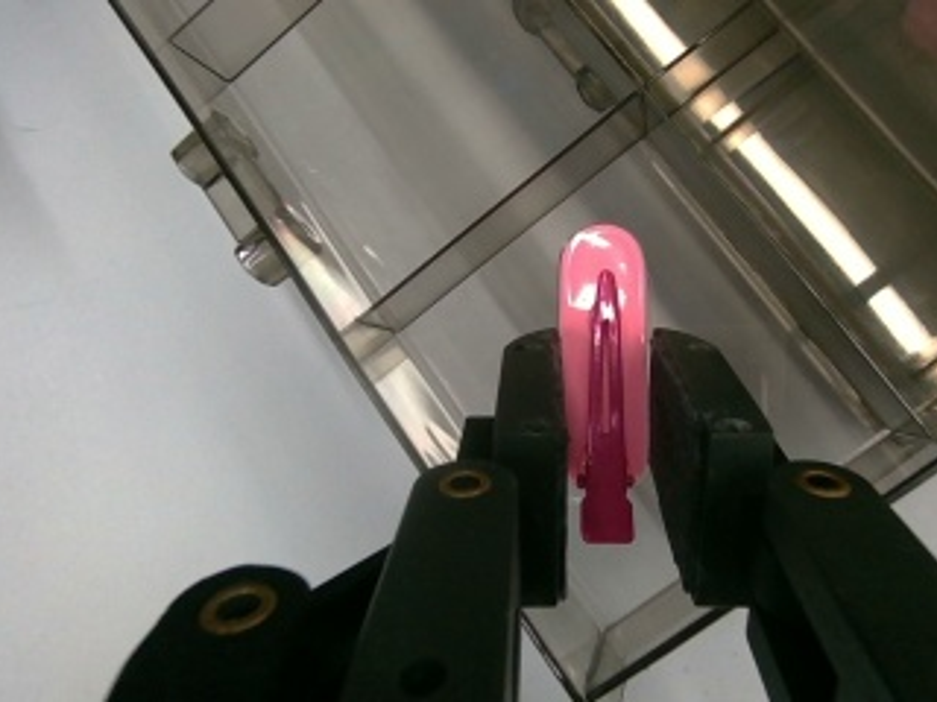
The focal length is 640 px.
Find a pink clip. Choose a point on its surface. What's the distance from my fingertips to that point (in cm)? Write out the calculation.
Where the fingertips would meet: at (605, 387), depth ≈ 11.2 cm
Pink clip: at (601, 258), depth ≈ 9.4 cm
Ahead = object depth − fingertip depth = 9.4 − 11.2 = -1.8 cm
Right of the fingertips ≈ -0.2 cm
Down from the fingertips ≈ -2.0 cm
Total distance = √(ahead² + right² + down²) = √((-1.8)² + (-0.2)² + (-2.0)²) = 2.7 cm
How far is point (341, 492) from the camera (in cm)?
16.0
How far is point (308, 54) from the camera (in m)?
0.18
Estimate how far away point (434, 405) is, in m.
0.16
